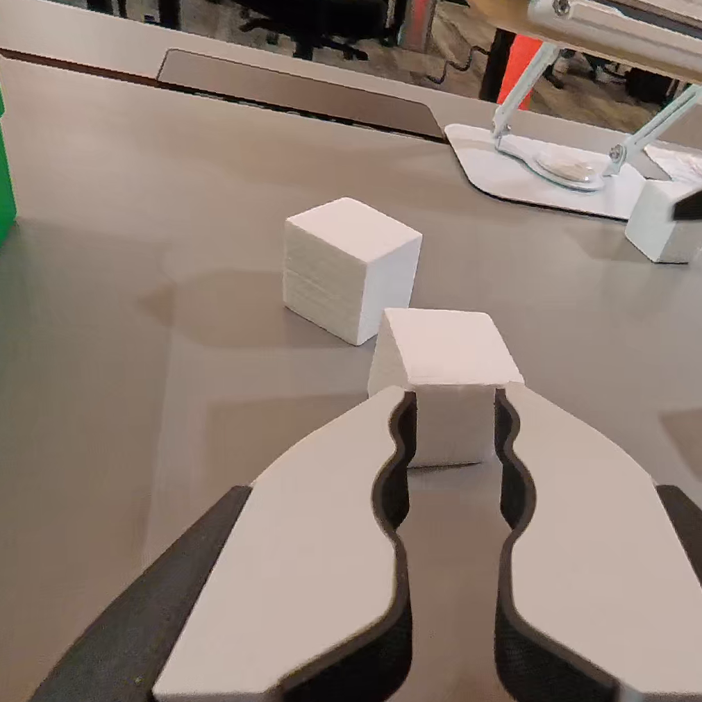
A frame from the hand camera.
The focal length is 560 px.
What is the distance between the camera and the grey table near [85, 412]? ~24.5 cm
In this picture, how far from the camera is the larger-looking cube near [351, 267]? ~27.6 cm
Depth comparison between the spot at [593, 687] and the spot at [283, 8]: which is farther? the spot at [283, 8]
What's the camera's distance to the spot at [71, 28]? ~61.1 cm
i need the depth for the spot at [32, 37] ~57.2 cm
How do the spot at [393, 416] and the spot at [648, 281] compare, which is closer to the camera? the spot at [393, 416]
